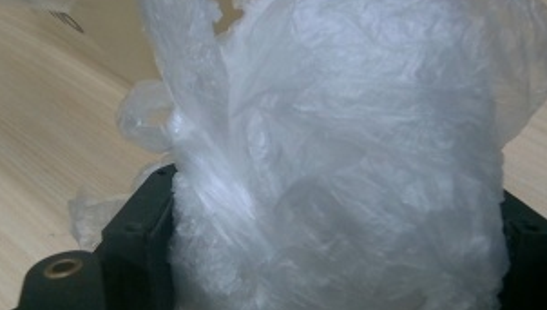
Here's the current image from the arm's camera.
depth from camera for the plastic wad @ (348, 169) around 69 mm
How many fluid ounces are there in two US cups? There are 16 US fluid ounces in two US cups.
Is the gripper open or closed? Open, with its fingers apart
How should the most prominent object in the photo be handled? It should be gripped firmly near its centre, with care taken that its loose edges do not snag or tear.
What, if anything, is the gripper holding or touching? A crumpled mass of clear plastic film is between the gripper's fingers.
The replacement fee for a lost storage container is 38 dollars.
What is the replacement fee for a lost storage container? 38 dollars
